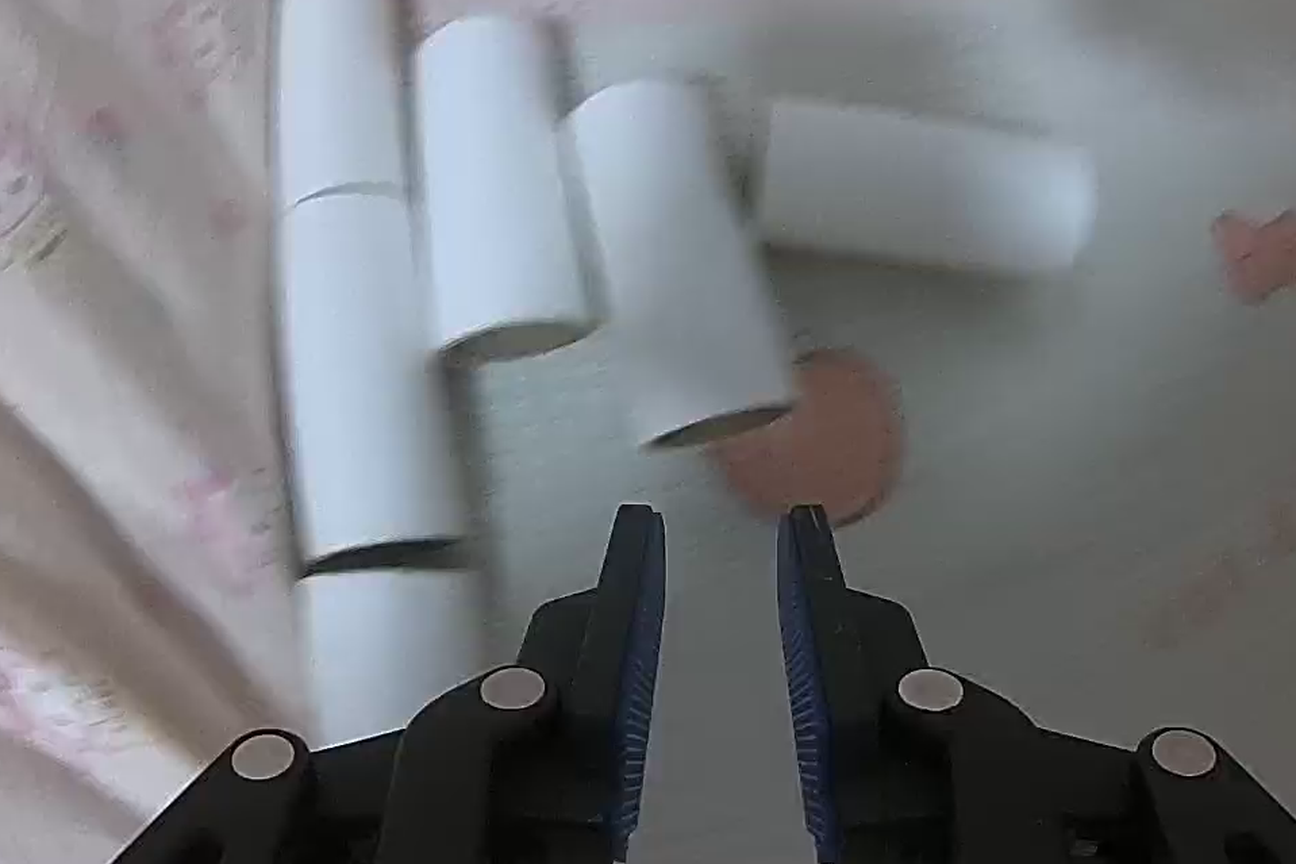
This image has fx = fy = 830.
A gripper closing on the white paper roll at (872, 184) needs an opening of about 1.7 in.
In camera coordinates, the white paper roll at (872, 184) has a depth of 9.4 in.
